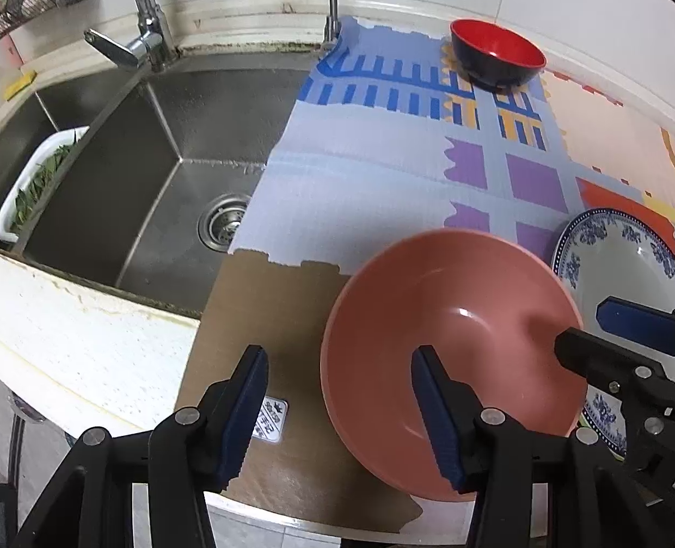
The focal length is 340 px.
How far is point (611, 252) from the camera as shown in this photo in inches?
8.61

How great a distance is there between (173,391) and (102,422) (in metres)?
0.068

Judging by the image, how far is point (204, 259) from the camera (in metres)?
0.472

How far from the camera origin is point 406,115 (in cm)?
30.4

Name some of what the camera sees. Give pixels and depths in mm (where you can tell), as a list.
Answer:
- steel sink [169, 182]: 532 mm
- pink bowl [452, 361]
- blue-and-white plate [632, 279]
- patterned mat [398, 159]: 275 mm

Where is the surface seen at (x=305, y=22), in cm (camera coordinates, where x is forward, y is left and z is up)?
(39.4, 4.9, 37.4)

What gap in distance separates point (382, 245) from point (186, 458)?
0.198 metres

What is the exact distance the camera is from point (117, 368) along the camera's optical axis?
195 mm

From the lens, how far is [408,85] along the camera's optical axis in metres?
0.329

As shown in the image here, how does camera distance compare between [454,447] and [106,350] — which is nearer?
[454,447]

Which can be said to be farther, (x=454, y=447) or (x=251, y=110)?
(x=251, y=110)

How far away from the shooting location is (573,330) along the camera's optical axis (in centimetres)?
11.6

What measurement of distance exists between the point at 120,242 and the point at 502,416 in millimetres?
537

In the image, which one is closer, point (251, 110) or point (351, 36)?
point (351, 36)

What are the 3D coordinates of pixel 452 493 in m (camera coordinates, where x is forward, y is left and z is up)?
(0.110, -0.047, -0.090)

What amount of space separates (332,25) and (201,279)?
1.272ft

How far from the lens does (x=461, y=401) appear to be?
0.277 feet

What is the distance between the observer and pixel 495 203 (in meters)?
0.257
